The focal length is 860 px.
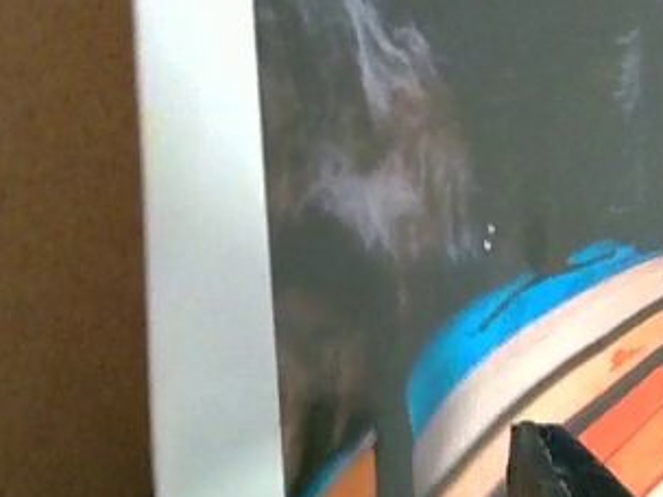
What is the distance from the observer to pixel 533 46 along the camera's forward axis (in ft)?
0.379

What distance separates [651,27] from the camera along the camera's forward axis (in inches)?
5.35

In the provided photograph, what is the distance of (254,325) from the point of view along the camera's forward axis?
0.268 feet

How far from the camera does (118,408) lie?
8.7cm

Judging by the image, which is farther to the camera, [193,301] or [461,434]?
[461,434]

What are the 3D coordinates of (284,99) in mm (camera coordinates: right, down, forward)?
(-5, -16, 88)

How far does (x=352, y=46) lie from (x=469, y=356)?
0.045m

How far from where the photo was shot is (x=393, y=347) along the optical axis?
4.09 inches

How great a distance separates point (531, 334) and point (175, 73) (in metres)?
0.070

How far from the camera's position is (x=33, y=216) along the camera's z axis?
0.255 ft

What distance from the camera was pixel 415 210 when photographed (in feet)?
0.340

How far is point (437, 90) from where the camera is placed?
10.4 cm

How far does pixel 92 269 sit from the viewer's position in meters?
0.082

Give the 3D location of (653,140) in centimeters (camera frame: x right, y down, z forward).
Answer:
(5.4, -1.8, 14.0)

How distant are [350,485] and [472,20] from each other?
2.31 inches

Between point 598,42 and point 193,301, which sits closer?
point 193,301

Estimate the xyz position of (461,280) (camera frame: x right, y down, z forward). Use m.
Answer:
(0.017, 0.004, 0.111)

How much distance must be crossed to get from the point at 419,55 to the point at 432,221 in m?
0.021

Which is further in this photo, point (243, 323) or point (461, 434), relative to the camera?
point (461, 434)

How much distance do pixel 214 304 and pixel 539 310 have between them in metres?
0.061
